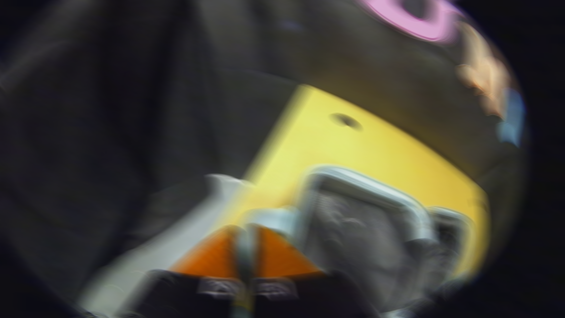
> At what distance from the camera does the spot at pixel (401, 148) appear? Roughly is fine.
45 centimeters
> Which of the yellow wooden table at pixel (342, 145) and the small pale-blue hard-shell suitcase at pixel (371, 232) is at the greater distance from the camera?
the yellow wooden table
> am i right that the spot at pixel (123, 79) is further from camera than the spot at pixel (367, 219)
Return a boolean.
true
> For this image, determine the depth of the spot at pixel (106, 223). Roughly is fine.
36 centimeters
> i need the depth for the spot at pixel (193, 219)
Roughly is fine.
78 centimeters
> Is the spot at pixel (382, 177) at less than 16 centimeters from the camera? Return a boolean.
false
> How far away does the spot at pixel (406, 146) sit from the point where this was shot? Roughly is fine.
47 centimeters
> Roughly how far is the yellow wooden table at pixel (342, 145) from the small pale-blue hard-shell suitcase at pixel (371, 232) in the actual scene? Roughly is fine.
22 centimeters
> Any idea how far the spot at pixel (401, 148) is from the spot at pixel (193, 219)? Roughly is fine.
92 centimeters
